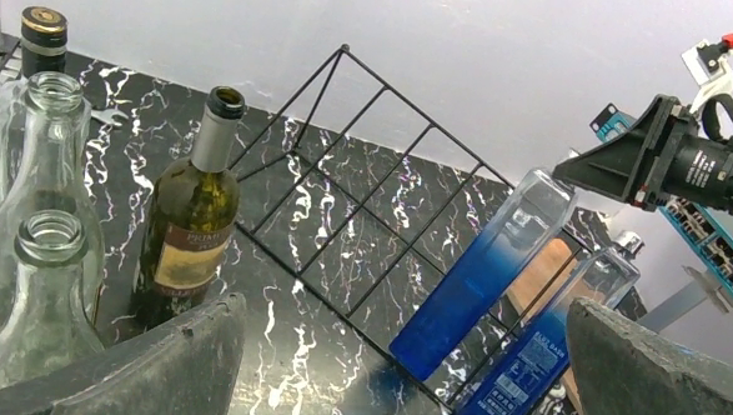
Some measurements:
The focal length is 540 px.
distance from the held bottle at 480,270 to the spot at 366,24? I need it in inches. The distance is about 18.4 inches.
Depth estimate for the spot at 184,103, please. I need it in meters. 0.867 meters, roughly.
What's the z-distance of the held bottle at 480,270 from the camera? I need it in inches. 22.5 inches.
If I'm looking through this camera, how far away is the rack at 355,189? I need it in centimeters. Estimated at 89.4 centimeters.
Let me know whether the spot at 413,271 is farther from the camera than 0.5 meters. Yes.
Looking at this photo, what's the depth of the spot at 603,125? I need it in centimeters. 73.0 centimeters.
